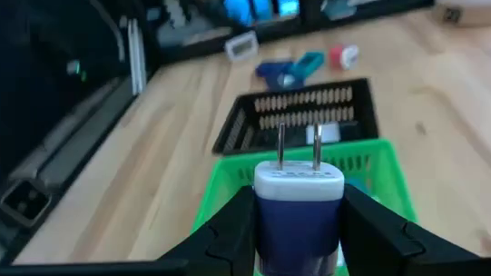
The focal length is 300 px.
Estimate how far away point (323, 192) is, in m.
0.089
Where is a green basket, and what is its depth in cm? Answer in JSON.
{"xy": [364, 158], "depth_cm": 24.7}
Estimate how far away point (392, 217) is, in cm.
7.8
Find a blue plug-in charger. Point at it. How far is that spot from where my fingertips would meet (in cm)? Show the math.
Where the fingertips would meet: at (304, 201), depth ~ 10.9 cm
Blue plug-in charger: at (298, 185), depth ~ 8.9 cm
Ahead = object depth - fingertip depth = 8.9 - 10.9 = -2.0 cm
Right of the fingertips ~ -0.4 cm
Down from the fingertips ~ -0.8 cm
Straight-line distance = sqrt(ahead**2 + right**2 + down**2) = sqrt((-2.0)**2 + (-0.4)**2 + (-0.8)**2) = 2.2 cm
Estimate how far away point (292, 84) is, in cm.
45.4
